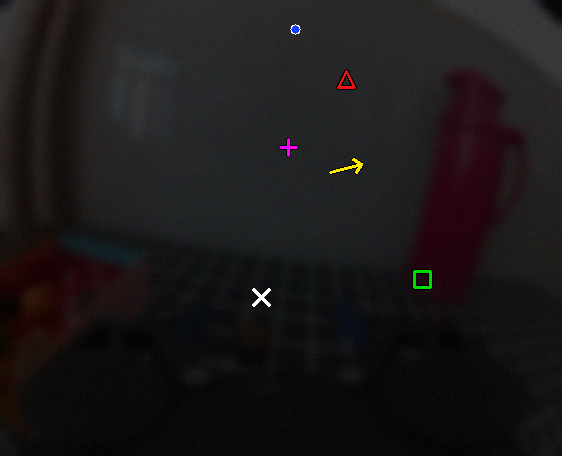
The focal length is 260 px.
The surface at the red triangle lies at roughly 375 mm from the camera.
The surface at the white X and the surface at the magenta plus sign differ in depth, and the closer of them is the surface at the white X.
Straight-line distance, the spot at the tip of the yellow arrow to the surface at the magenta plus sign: 130 mm.
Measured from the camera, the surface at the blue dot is 349 mm away.
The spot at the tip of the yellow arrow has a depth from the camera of 423 mm.
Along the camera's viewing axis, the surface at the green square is 386 mm out.
